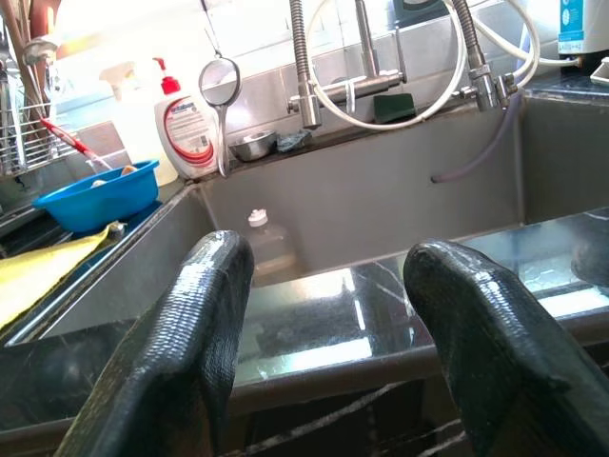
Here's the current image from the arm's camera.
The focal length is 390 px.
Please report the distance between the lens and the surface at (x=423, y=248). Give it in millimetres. 92 millimetres from the camera.
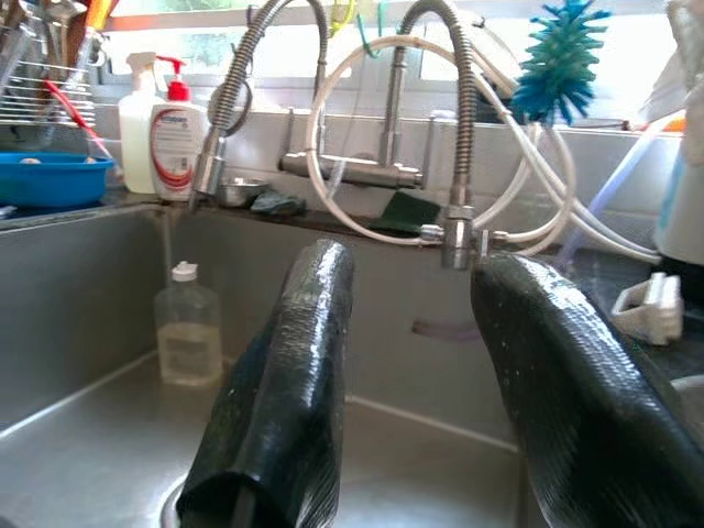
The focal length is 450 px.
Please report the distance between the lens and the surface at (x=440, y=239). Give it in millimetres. 366 millimetres from the camera.
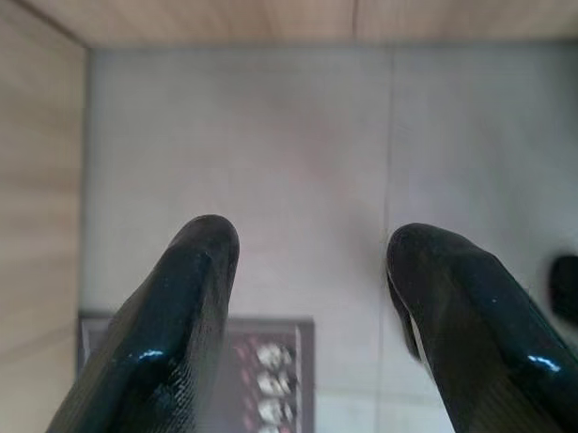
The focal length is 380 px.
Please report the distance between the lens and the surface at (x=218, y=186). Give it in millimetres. 701 millimetres from the camera.
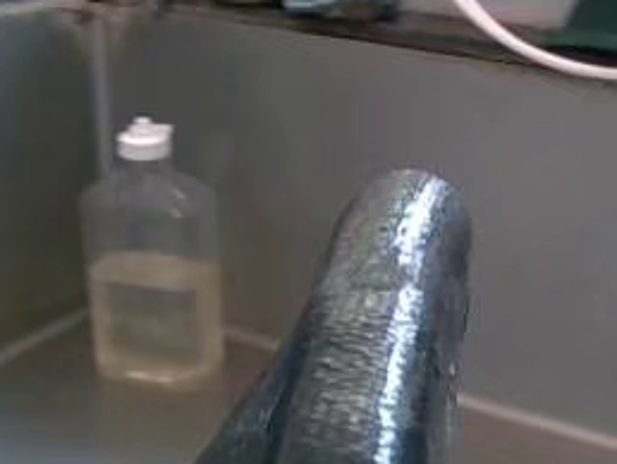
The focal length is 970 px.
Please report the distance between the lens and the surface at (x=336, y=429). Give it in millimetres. 62 millimetres from the camera.
